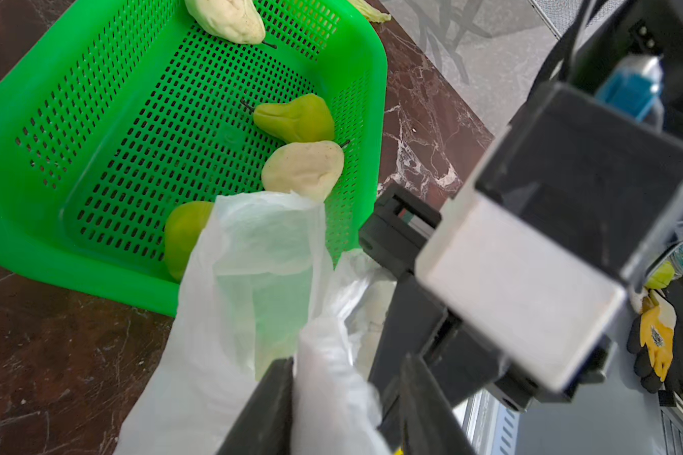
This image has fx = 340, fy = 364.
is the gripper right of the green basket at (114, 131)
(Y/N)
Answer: Y.
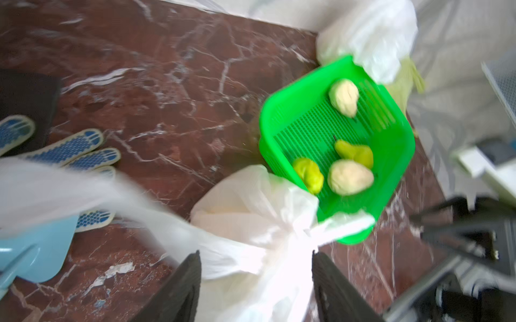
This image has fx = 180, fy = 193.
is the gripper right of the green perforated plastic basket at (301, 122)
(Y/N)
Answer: N.
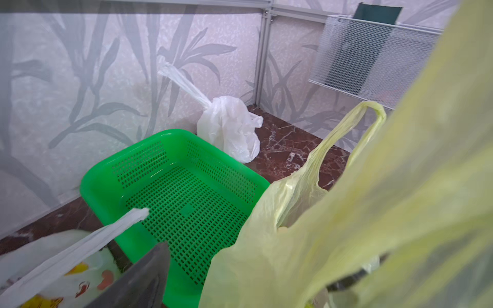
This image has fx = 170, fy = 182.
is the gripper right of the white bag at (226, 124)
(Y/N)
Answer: Y.
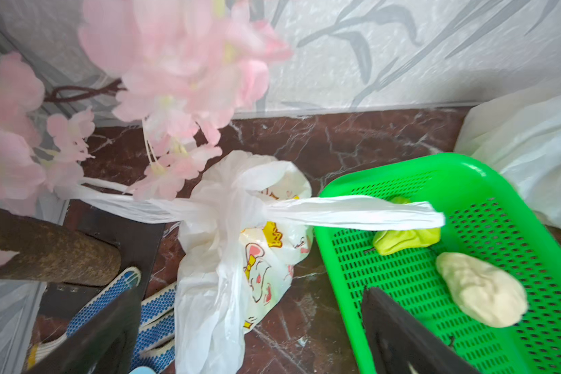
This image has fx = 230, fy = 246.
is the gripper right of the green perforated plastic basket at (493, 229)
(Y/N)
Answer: N.
